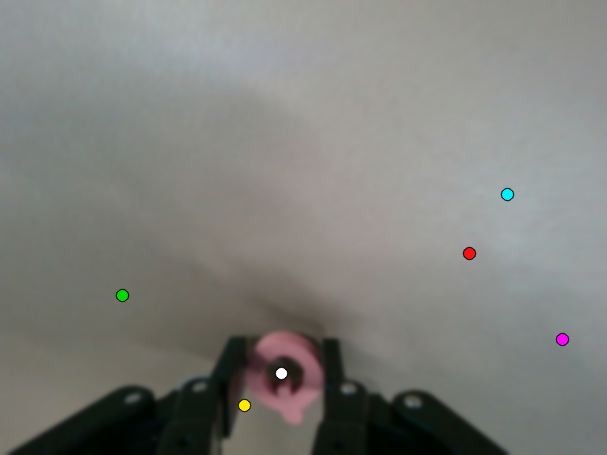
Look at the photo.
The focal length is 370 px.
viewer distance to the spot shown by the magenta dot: 16 cm
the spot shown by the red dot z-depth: 15 cm
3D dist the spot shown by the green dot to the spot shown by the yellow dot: 8 cm
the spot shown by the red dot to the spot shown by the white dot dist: 10 cm
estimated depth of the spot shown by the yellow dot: 17 cm
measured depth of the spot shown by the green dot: 16 cm
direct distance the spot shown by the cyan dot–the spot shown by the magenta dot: 7 cm
